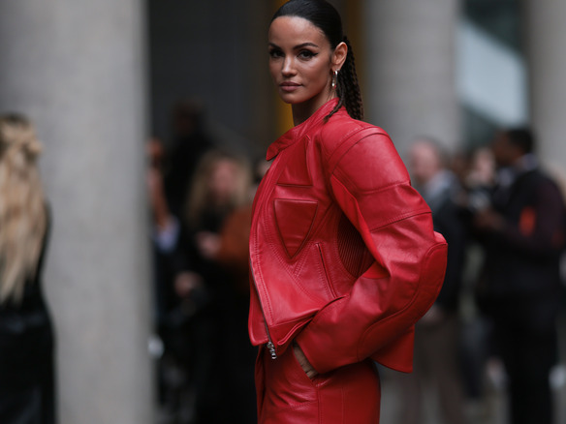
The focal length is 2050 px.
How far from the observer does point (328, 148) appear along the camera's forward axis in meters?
5.44

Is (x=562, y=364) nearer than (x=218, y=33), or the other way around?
(x=562, y=364)

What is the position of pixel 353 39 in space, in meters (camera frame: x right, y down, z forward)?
(1.04, -2.56, 30.25)

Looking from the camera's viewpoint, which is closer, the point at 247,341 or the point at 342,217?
the point at 342,217

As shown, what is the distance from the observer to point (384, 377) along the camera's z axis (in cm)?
2042

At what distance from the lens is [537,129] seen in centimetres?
2959

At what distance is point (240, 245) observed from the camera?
536 inches

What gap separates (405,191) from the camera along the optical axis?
5.29 metres

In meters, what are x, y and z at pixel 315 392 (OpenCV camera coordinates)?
(0.09, 0.48, 5.50)

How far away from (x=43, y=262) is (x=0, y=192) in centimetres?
55

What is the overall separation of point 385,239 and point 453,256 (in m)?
9.39

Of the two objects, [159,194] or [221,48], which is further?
[221,48]

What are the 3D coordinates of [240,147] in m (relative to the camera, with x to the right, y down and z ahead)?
(-0.70, -1.08, 34.23)

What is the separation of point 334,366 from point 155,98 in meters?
30.5

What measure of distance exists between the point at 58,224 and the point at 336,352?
21.3 feet

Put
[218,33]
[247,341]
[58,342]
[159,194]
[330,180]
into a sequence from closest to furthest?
[330,180], [58,342], [247,341], [159,194], [218,33]

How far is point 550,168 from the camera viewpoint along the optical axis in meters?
18.7

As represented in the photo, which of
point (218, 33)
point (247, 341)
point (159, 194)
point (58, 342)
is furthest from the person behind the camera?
point (218, 33)

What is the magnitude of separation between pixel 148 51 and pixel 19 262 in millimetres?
26369

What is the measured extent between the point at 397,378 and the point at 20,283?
692 cm

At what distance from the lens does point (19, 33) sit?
11564 millimetres

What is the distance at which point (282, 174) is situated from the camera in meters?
5.70

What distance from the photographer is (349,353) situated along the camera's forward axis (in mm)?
5346
